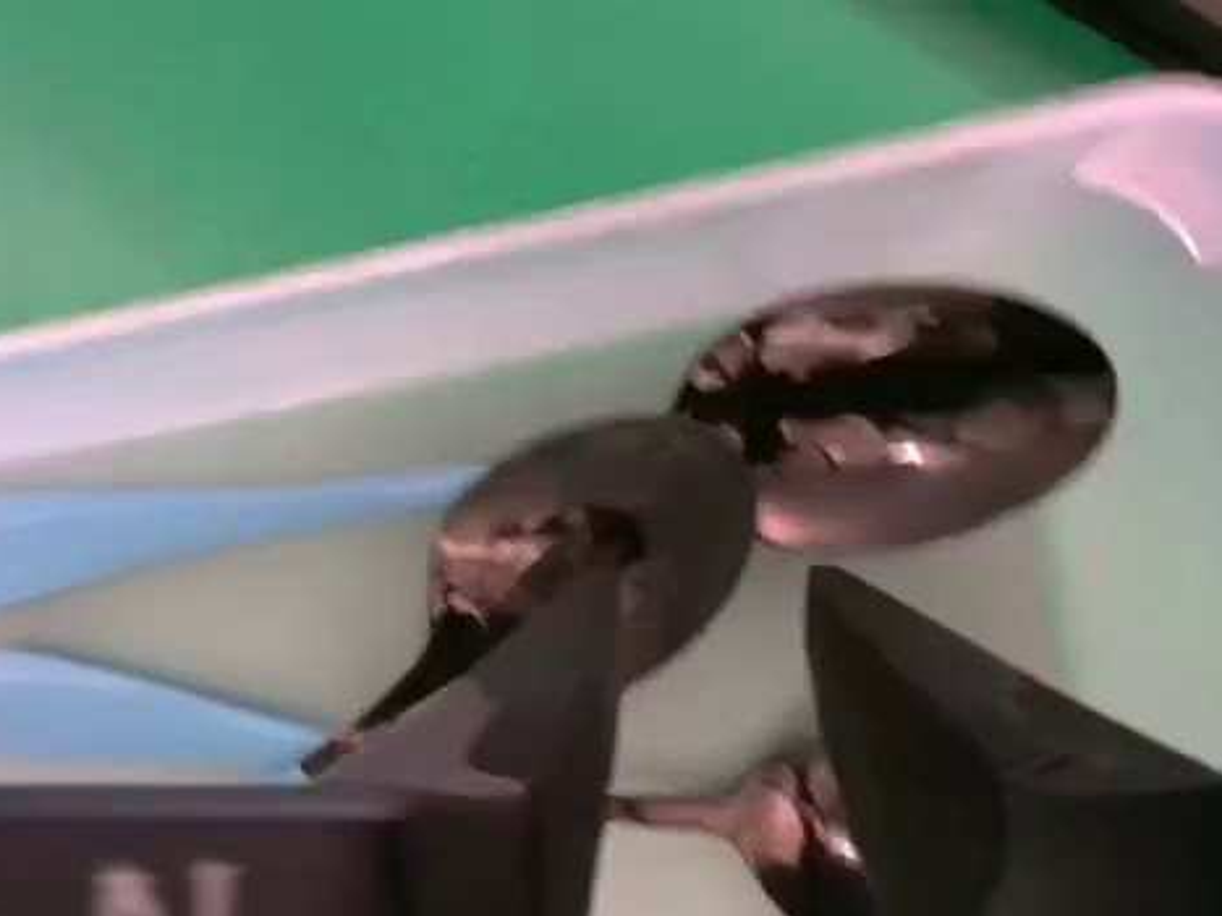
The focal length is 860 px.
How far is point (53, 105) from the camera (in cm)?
16.0
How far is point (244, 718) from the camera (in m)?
0.158
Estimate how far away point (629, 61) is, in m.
0.156
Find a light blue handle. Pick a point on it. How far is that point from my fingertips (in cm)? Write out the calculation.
Where the fingertips would meet: at (733, 611), depth: about 10.9 cm
Light blue handle: at (43, 707), depth: about 15.9 cm
Forward = object depth - fingertip depth = 15.9 - 10.9 = 5.0 cm
Right of the fingertips: about -12.5 cm
Down from the fingertips: about 2.7 cm
Total distance = sqrt(forward^2 + right^2 + down^2) = sqrt(5.0^2 + (-12.5)^2 + 2.7^2) = 13.7 cm
